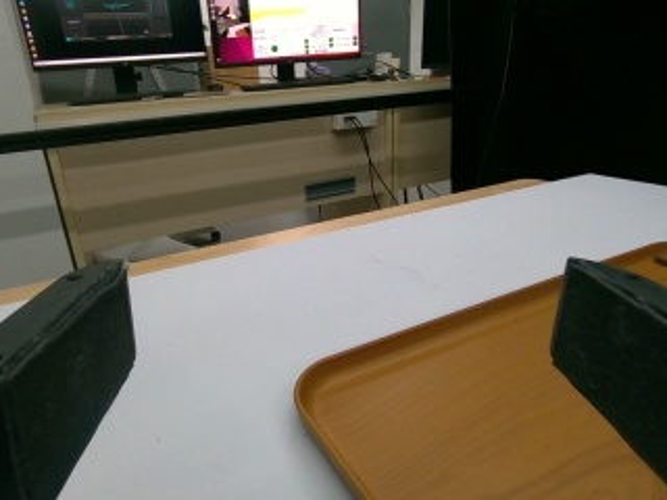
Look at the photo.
From where this photo was taken, how far away is the wooden tray at (x=434, y=407)? Report lengths in cm.
Somewhere near 23.9 cm.
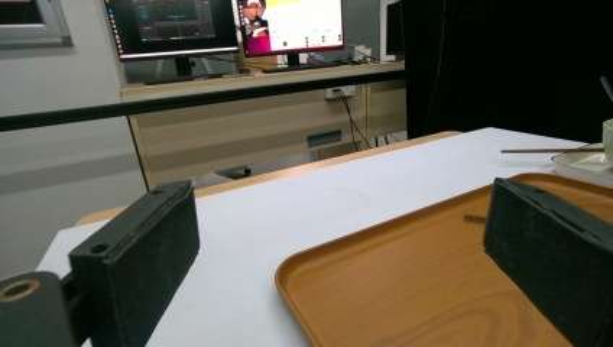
From where this photo was taken, how far away is the tray at (x=404, y=282)? Report lengths in cm.
Somewhere near 25.0 cm.
